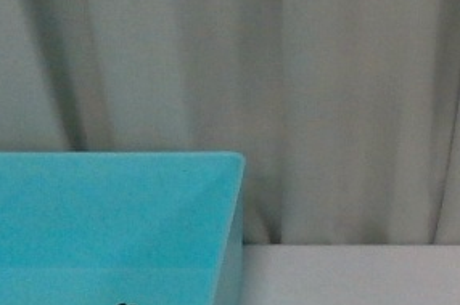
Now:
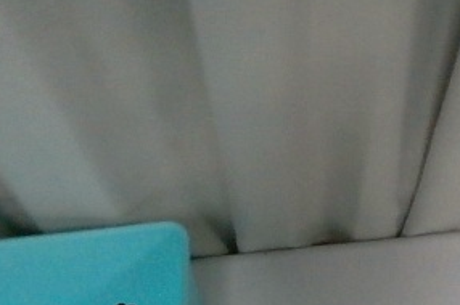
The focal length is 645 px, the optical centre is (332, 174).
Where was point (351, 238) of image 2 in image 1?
[385, 239]
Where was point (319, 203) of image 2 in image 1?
[358, 178]
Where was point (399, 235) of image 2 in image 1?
[429, 243]
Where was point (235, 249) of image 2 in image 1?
[278, 242]
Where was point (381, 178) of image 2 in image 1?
[413, 150]
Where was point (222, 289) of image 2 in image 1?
[263, 266]
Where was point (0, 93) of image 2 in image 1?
out of view
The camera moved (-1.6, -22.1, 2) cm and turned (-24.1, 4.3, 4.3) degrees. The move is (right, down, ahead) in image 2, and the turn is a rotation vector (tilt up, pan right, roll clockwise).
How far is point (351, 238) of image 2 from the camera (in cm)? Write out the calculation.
In image 1: (385, 239)
Lens distortion: small
Without the rotation = (385, 239) rotated by (24.1, -4.3, -4.3) degrees = (331, -42)
Shift in y = -42 - 238 = -280 px
Pixels from centre = -42 - 174 = -216 px
Depth = (focal length * move down - pixels from centre * move ahead) / shift = (645 * (-22.1) - (-216) * 2) / (-280) = (-14254.5 - (-432)) / (-280) = -13822.5 / (-280) = 49.4 cm
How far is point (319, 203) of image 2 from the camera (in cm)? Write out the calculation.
In image 1: (358, 178)
Lens distortion: small
Without the rotation = (358, 178) rotated by (24.1, -4.3, -4.3) degrees = (298, -110)
Shift in y = -110 - 203 = -313 px
Pixels from centre = -110 - 174 = -284 px
Depth = (focal length * move down - pixels from centre * move ahead) / shift = (645 * (-22.1) - (-284) * 2) / (-313) = (-14254.5 - (-568)) / (-313) = -13686.5 / (-313) = 43.7 cm
